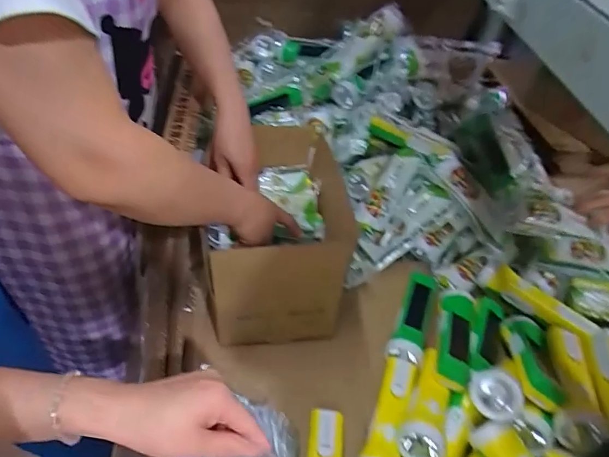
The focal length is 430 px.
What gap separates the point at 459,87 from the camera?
2.666 feet

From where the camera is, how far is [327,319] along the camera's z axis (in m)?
0.612

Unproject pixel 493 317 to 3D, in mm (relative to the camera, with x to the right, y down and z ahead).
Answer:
(291, 138, 683)

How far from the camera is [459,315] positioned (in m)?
0.640

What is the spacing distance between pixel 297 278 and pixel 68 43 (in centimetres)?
34.2

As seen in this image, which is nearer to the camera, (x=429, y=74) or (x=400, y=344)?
(x=400, y=344)

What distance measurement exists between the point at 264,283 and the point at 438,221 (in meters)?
0.345

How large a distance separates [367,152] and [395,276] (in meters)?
0.246

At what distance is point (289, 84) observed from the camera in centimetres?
84.1

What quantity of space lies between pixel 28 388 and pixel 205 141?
638 mm

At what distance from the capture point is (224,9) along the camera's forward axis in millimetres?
959

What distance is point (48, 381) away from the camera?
1.026 feet

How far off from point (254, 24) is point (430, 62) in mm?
407

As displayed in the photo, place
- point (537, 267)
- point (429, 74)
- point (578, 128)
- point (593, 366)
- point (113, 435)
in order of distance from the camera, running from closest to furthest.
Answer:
point (113, 435), point (593, 366), point (537, 267), point (429, 74), point (578, 128)

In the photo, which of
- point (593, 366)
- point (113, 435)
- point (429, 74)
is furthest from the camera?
point (429, 74)

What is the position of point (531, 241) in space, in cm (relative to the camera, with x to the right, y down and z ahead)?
(35.6, 2.1, 69.9)

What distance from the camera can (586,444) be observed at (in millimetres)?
503

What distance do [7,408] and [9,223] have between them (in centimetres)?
25.6

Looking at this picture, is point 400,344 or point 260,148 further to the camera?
point 260,148

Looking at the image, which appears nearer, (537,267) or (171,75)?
(537,267)

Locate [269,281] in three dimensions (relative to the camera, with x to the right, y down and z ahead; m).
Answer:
(-0.043, 0.065, 0.520)

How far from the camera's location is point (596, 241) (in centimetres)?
69.3

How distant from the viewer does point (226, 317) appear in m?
0.548
